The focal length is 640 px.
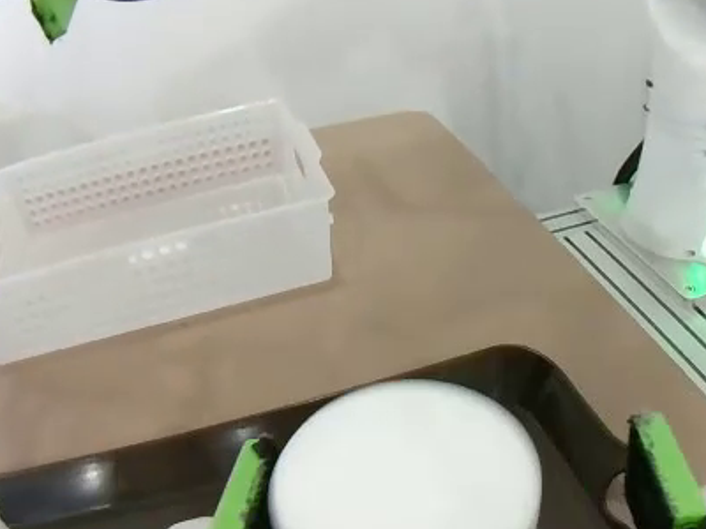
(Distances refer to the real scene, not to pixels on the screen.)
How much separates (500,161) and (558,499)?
1.303 metres

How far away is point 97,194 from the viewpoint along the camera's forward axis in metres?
0.566

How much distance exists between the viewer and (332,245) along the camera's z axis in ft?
1.619

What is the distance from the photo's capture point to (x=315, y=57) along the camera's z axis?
127.8 centimetres

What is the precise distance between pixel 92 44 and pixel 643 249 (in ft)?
3.419

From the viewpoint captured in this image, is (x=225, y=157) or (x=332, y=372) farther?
(x=225, y=157)

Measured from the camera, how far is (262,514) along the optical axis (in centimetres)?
11.9

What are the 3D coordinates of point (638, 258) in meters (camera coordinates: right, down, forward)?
(0.335, -0.007, 0.704)

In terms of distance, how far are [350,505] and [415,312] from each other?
0.318 m

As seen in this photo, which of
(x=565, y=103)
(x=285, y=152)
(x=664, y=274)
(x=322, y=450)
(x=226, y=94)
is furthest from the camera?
(x=565, y=103)

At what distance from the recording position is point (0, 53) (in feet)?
3.496

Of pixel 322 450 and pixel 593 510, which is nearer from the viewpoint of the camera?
pixel 322 450

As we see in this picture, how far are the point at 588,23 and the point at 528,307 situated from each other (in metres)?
1.176

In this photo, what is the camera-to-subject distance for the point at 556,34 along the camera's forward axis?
1.345 m

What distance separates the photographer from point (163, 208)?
573 mm

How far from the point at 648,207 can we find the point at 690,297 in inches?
5.40

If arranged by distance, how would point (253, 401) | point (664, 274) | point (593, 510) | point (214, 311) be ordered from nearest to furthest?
1. point (593, 510)
2. point (253, 401)
3. point (214, 311)
4. point (664, 274)

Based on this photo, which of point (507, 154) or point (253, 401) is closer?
point (253, 401)

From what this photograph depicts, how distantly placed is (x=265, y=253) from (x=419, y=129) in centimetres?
29.0

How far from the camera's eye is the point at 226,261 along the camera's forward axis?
0.425 m

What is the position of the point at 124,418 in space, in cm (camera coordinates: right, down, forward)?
(-14.1, 9.3, 36.8)

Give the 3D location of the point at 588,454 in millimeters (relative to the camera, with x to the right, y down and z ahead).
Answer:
(119, 98, 303)

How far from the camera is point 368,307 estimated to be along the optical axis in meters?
0.431
